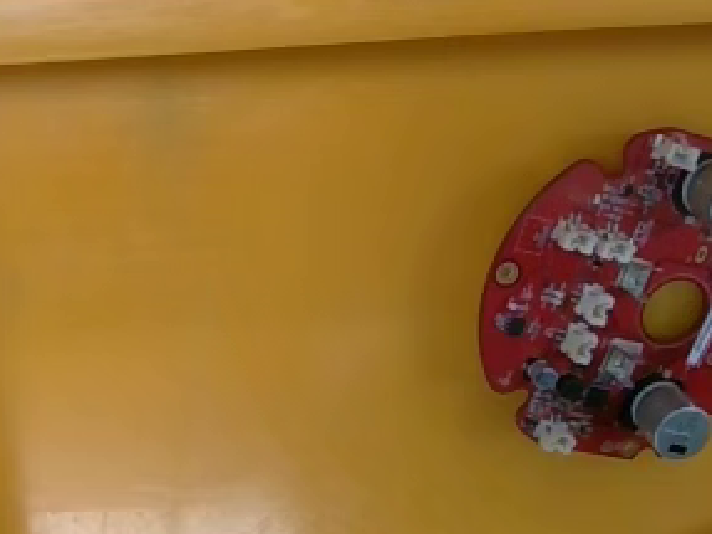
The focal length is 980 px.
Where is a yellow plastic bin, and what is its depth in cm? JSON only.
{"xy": [140, 120], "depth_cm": 24.7}
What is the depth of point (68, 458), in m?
0.280
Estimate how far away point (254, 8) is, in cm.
17.7
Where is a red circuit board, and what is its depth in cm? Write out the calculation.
Pixel: (633, 232)
Endpoints: (595, 454), (690, 132)
Size in the image = sqrt((690 - 595)^2 + (454 - 132)^2) = 336 px
Real size ≈ 9.1 cm
Depth = focal length * real size / size in the image = 980 * 9.1 / 336 = 26.5 cm
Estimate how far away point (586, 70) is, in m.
0.244
